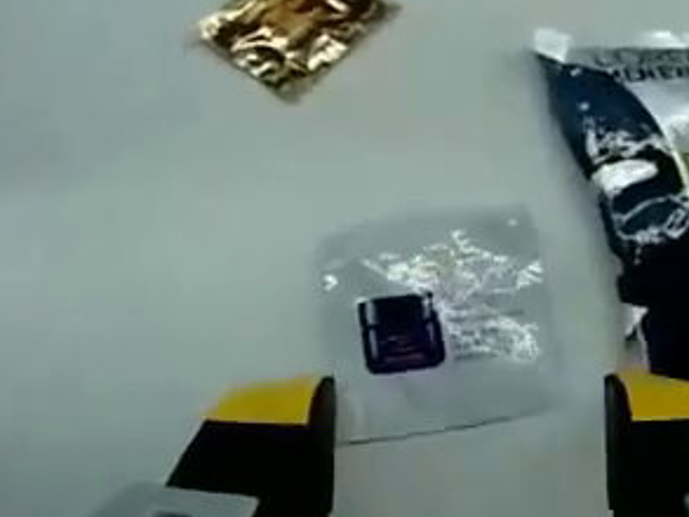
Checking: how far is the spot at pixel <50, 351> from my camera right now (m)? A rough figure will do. The camera is 0.15 m from the spot at pixel <50, 351>.
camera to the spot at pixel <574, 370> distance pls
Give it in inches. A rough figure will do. Around 5 in.
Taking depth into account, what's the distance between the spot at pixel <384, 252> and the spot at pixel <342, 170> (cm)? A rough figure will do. It's about 3 cm.
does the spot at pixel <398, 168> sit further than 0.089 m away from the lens yes
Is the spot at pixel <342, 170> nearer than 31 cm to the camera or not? yes
